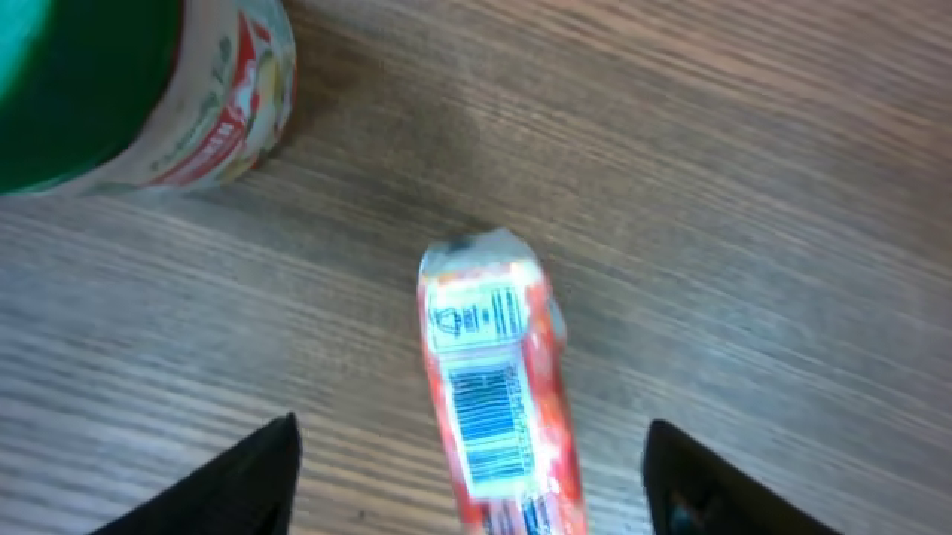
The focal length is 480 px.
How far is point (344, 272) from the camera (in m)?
0.14
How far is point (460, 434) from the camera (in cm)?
8.5
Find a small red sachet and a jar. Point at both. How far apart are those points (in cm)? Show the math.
Small red sachet: pixel (494, 390), depth ≈ 8.4 cm
Jar: pixel (142, 80), depth ≈ 6.8 cm
Gap in the image plane ≈ 7.0 cm
Depth gap = 8.4 - 6.8 = 1.6 cm
Distance = sqrt(gap in the image plane^2 + depth gap^2) = sqrt(7.0^2 + 1.6^2) = 7.2 cm
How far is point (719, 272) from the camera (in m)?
0.15
